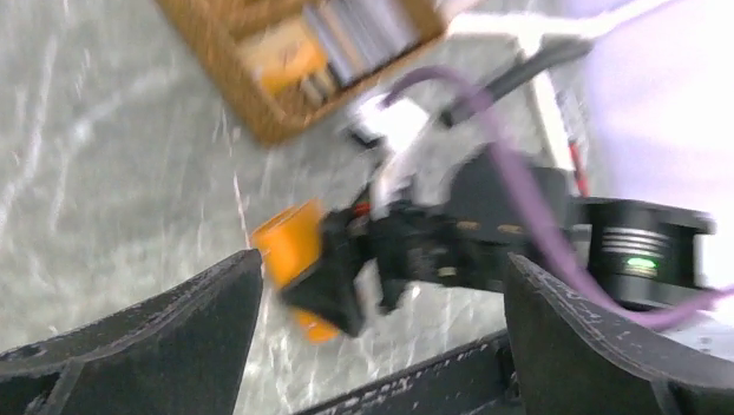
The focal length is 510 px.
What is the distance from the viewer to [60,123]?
400 mm

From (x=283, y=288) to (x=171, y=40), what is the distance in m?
0.240

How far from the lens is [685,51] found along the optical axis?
726 mm

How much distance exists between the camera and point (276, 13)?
0.475 metres

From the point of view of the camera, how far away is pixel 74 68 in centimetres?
41.2

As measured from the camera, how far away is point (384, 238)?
0.349 meters

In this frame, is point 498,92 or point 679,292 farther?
point 498,92

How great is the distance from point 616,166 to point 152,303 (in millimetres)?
874

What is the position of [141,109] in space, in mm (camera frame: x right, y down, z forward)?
(-186, -82, 433)

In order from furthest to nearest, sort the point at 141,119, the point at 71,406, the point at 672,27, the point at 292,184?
the point at 672,27 > the point at 292,184 > the point at 141,119 > the point at 71,406

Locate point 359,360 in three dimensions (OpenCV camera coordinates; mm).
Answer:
(-6, 149, 499)

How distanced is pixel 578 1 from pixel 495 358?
25.04 inches

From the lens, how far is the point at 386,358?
51.5 centimetres

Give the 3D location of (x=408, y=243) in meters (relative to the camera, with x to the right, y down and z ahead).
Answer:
(0.029, 0.024, 0.347)

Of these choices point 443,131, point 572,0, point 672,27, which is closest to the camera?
point 443,131

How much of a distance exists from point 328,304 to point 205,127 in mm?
195

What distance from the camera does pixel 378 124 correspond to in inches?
12.53

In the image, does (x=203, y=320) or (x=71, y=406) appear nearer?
(x=71, y=406)

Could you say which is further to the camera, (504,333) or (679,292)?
(504,333)

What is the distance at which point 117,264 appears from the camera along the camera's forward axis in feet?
1.321

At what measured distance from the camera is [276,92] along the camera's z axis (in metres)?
0.500

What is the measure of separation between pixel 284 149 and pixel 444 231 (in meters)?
0.220

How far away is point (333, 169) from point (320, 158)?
1.8cm
